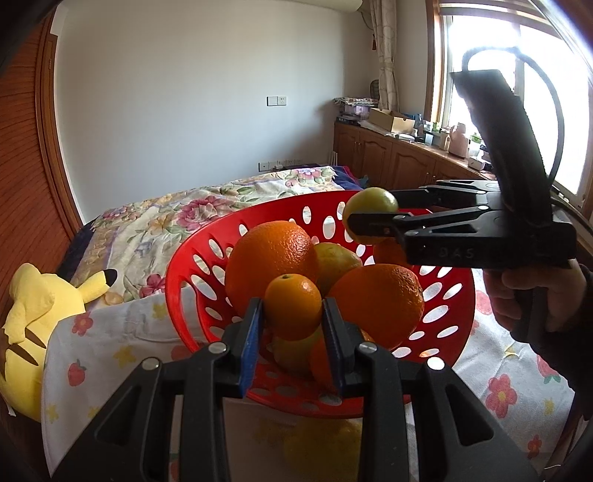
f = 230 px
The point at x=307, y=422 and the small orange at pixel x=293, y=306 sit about three inches from each other.
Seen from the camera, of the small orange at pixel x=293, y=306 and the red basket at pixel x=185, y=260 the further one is the red basket.
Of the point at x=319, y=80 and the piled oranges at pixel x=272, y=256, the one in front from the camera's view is the piled oranges at pixel x=272, y=256.
